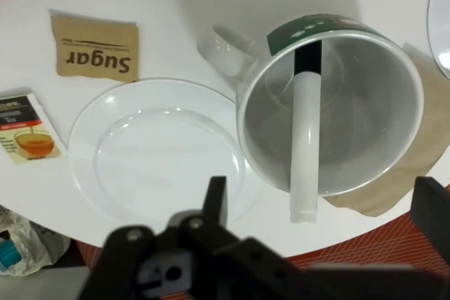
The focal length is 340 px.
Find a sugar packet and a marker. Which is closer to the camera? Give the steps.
Sugar packet: at (95, 48), depth ≈ 25.8 cm
Marker: at (305, 135), depth ≈ 21.7 cm
Depths: 21.7 < 25.8
Closer: marker
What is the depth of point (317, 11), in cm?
26.1
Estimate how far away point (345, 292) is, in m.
0.08
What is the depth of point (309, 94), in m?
0.22
